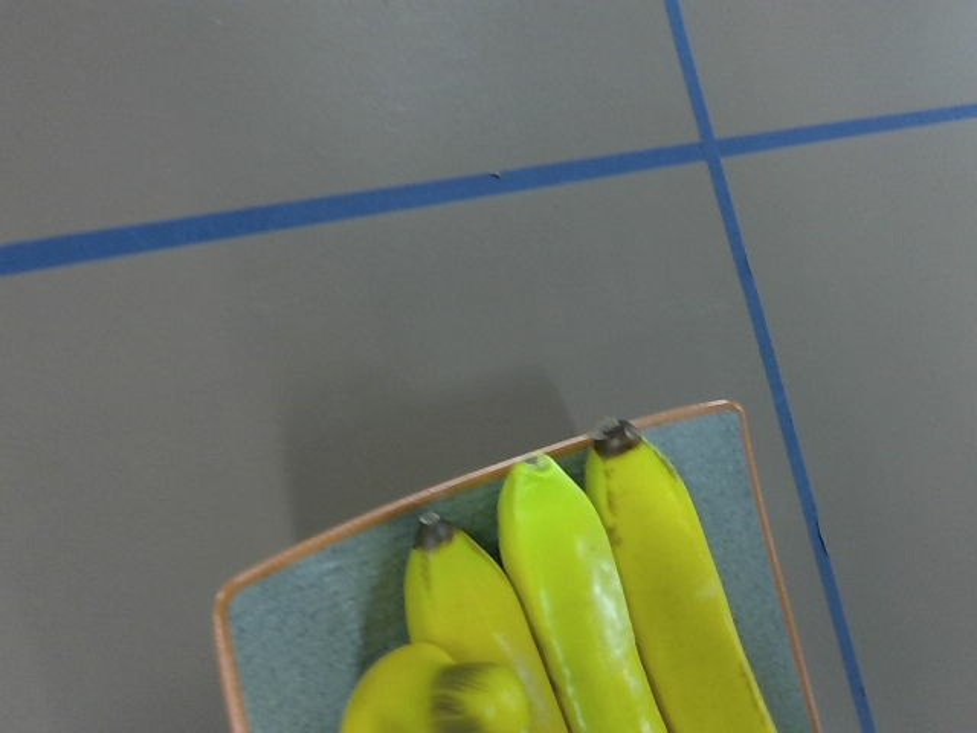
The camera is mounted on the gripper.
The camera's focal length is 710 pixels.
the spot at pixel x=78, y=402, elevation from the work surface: 0.000 m
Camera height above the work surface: 0.274 m
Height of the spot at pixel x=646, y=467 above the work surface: 0.087 m
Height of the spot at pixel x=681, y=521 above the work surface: 0.090 m
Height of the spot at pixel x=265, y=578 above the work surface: 0.065 m
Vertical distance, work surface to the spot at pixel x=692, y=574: 0.093 m
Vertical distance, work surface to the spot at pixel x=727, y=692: 0.095 m
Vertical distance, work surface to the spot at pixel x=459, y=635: 0.082 m
